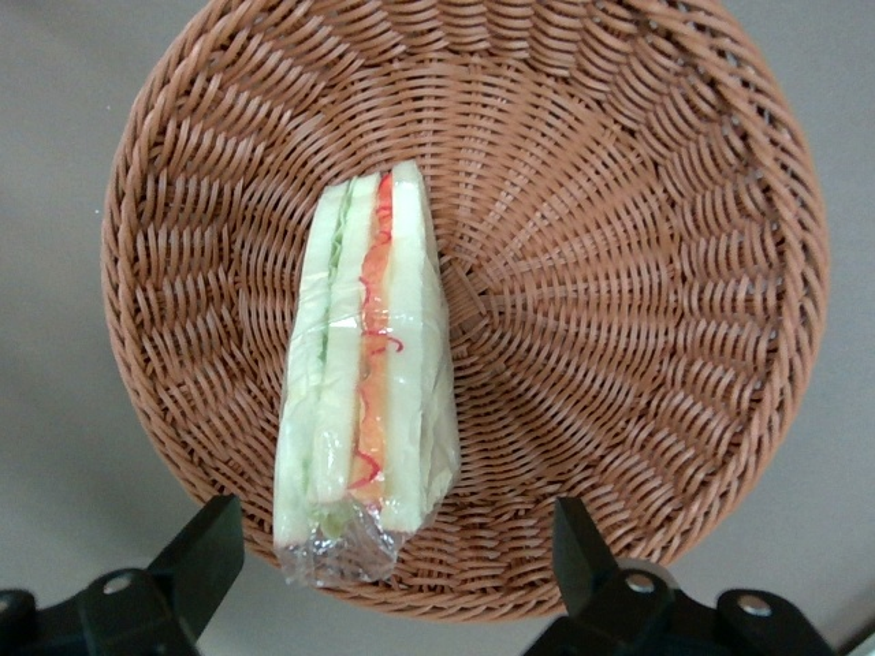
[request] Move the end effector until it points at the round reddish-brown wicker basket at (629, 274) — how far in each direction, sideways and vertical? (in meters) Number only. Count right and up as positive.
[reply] [+0.098, +0.066]
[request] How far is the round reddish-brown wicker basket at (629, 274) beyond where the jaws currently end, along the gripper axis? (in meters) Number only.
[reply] 0.089
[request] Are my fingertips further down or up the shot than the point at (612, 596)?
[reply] up
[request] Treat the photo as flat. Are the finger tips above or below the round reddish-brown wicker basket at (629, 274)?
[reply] below
